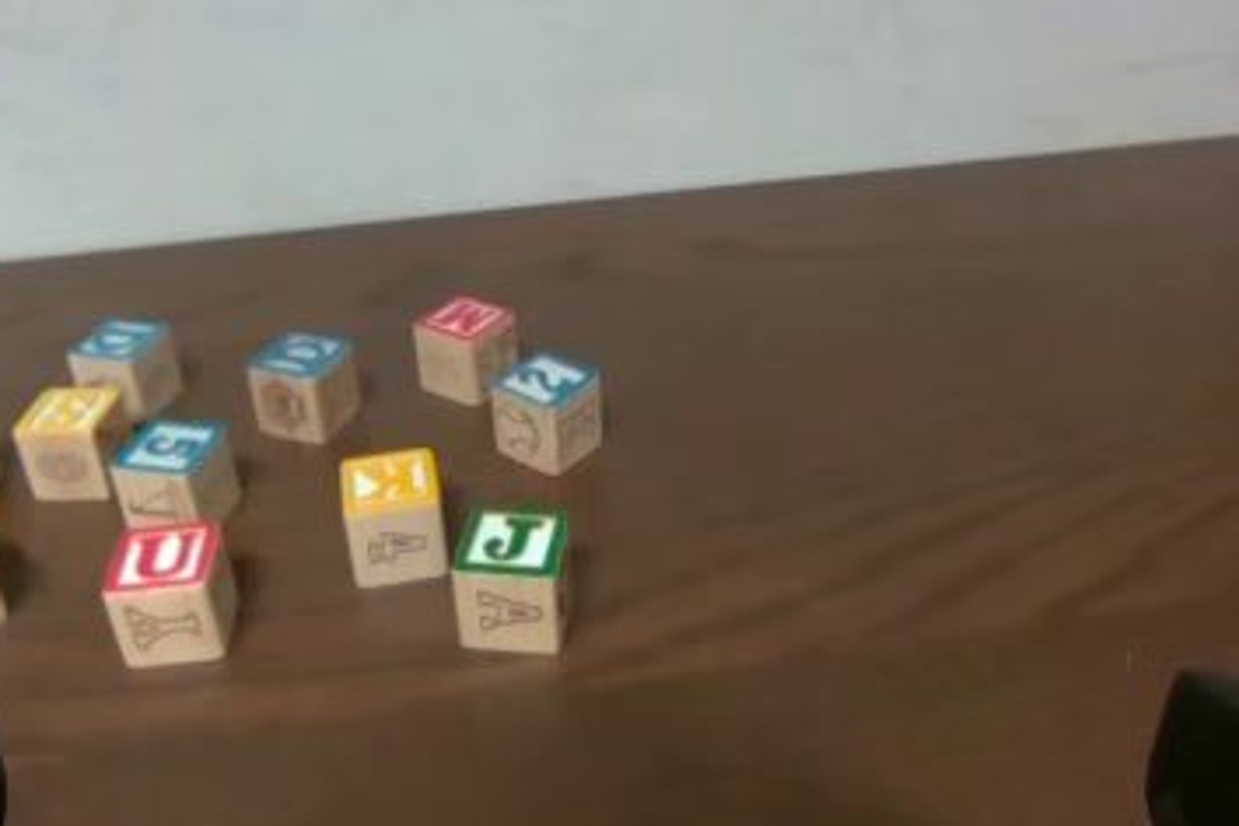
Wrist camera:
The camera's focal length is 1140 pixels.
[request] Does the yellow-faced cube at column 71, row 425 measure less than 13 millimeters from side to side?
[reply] no
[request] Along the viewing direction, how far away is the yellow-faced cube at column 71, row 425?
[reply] Estimated at 39.9 centimeters.
